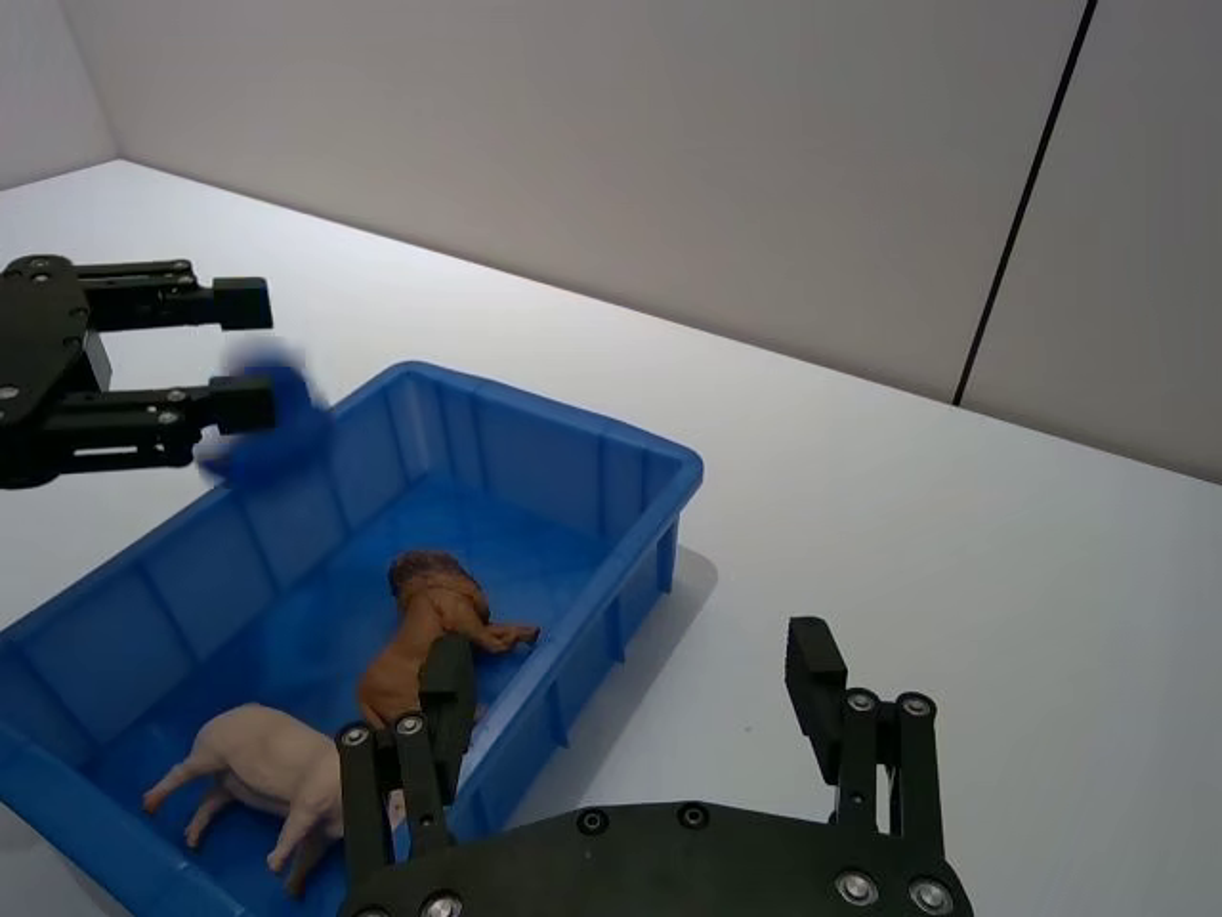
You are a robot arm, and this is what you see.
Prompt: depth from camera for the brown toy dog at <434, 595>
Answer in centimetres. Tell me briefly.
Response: Approximately 32.3 cm.

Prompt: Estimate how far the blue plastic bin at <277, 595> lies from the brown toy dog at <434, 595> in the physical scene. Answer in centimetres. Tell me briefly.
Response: Approximately 9.2 cm.

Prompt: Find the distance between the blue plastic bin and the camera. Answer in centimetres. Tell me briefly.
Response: Somewhere near 36.0 cm.

